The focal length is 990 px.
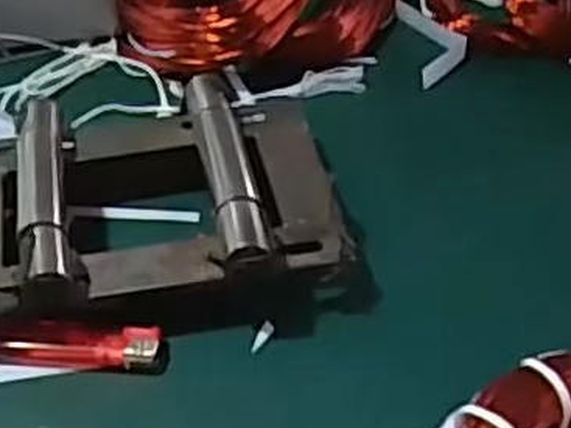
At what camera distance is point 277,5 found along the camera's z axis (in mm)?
619

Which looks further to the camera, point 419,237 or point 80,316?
point 419,237

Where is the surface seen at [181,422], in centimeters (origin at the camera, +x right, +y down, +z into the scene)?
(-4.7, 9.4, 43.9)

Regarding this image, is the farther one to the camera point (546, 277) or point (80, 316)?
point (546, 277)

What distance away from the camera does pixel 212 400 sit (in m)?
0.448

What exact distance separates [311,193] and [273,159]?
1.40 inches

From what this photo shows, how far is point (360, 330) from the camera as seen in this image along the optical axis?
1.564 ft

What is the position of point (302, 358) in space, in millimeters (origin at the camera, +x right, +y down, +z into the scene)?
(8, 68, 465)

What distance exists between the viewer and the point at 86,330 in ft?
1.502

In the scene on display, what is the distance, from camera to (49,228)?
18.09 inches

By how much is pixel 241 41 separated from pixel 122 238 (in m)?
0.167

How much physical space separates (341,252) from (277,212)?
42 mm

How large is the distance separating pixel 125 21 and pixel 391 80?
17.6cm

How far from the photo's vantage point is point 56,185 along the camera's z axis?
1.598 feet

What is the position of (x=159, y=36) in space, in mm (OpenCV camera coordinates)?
(-82, -115, 637)

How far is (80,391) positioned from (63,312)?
0.125ft

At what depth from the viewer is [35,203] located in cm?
47.6

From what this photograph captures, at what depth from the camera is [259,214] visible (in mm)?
468

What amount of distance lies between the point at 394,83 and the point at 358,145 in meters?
0.052

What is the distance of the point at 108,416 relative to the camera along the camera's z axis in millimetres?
439
